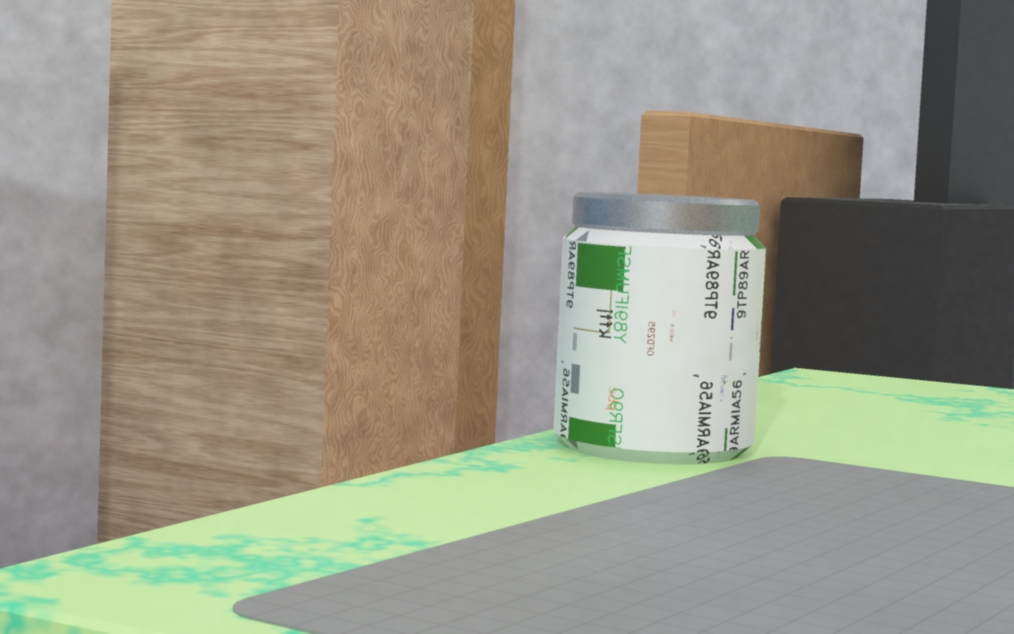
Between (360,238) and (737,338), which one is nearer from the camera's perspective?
(737,338)

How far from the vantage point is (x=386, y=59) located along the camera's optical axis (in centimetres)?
193.7

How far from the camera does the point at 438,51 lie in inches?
80.19

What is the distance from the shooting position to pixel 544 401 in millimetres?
3274

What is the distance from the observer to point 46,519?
289.7 cm

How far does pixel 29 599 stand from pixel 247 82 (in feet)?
4.87

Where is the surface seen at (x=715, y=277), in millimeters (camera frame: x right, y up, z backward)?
(85, 16, -721)

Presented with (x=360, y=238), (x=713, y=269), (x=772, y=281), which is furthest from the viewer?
(x=360, y=238)

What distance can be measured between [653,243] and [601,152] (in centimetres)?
257.6

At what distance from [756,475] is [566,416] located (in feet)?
0.28

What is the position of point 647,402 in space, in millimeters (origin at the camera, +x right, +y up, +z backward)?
(57, -35, -721)

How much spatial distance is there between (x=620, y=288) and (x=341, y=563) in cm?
23.5

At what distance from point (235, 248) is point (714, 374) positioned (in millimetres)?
1261

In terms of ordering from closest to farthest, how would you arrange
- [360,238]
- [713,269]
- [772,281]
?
1. [713,269]
2. [772,281]
3. [360,238]

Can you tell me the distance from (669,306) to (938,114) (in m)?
1.22

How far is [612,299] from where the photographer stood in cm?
72.4

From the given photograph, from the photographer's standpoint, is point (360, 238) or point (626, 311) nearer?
point (626, 311)

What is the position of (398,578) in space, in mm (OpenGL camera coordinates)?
(-31, -75, -506)

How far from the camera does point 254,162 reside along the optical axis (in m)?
1.91

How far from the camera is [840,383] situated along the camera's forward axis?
104.5 cm

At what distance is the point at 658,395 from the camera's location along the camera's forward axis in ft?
2.37

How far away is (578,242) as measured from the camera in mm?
737

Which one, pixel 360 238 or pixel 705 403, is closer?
pixel 705 403
